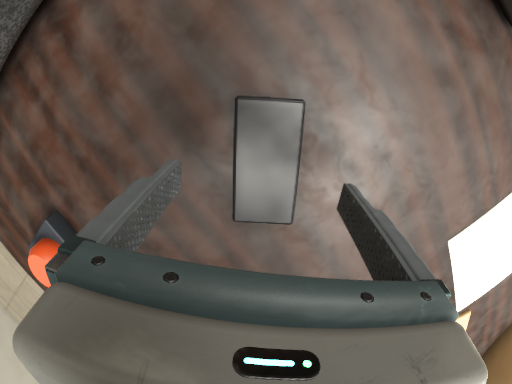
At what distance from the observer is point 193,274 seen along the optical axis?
73 millimetres

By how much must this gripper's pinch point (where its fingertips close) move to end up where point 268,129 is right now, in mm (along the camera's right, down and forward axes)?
(7, -52, 30)

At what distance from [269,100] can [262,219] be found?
0.395ft

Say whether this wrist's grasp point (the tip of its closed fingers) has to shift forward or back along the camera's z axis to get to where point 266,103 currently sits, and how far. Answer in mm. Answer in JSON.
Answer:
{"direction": "forward", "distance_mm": 21}

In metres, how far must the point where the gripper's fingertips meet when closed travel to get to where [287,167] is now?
0.05

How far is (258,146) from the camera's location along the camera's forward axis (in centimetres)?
24.5

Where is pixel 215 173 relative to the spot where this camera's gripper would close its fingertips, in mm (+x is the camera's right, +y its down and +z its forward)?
(-46, -13, 57)

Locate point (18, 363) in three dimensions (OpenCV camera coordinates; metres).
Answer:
(-2.342, 1.691, 1.460)

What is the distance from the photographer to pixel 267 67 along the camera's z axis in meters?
0.22

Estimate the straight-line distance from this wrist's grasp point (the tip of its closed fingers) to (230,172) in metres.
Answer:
0.07

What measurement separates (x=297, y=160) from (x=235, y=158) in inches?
2.32

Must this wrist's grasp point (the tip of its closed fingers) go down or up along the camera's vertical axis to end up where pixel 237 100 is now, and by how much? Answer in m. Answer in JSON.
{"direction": "up", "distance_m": 0.077}

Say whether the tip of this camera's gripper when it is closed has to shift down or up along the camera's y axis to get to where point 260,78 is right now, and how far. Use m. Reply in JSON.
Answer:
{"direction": "up", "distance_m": 0.098}

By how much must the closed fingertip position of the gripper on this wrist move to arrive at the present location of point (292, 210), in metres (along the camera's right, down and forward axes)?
(0.033, 0.024, 0.063)

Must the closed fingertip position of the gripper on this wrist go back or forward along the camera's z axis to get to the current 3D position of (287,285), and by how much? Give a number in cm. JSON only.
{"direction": "back", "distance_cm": 13.4}

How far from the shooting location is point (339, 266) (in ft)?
1.01

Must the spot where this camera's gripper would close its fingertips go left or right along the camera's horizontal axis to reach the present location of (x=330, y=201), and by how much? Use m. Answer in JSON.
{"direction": "right", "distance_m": 0.074}

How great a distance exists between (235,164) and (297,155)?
60 mm

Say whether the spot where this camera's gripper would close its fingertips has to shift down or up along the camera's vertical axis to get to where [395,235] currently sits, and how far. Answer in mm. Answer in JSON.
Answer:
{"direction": "down", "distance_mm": 30}

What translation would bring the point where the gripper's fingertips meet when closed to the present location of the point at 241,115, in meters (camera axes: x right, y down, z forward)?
(-0.018, -0.064, 0.026)
